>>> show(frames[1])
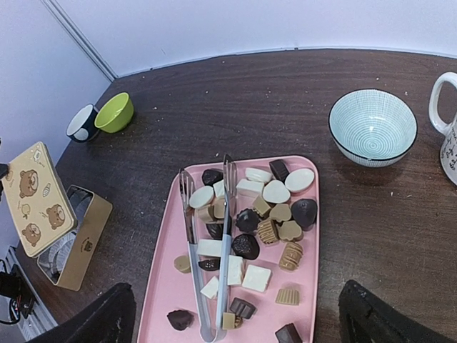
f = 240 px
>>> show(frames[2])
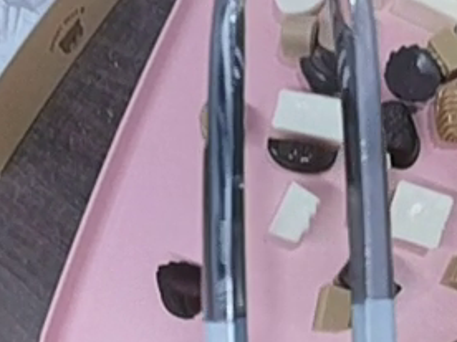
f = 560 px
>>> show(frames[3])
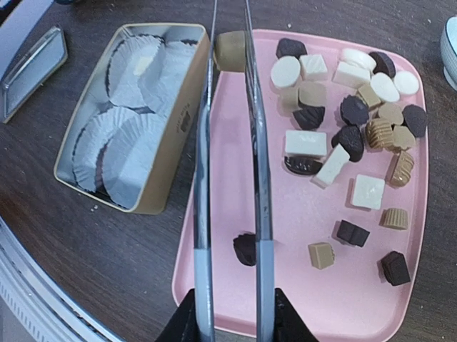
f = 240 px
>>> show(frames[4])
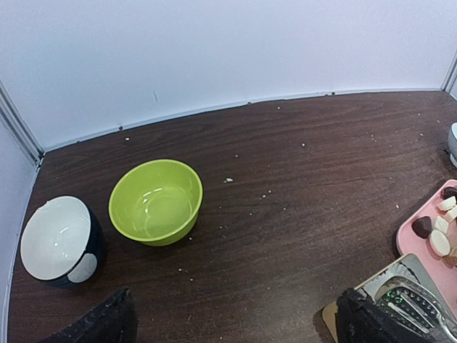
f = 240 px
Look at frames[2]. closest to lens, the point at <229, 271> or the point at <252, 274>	the point at <229, 271>
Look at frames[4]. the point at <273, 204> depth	31.4cm
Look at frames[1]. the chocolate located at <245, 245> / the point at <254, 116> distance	22.4cm
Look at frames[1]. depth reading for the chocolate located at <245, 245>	27.4cm
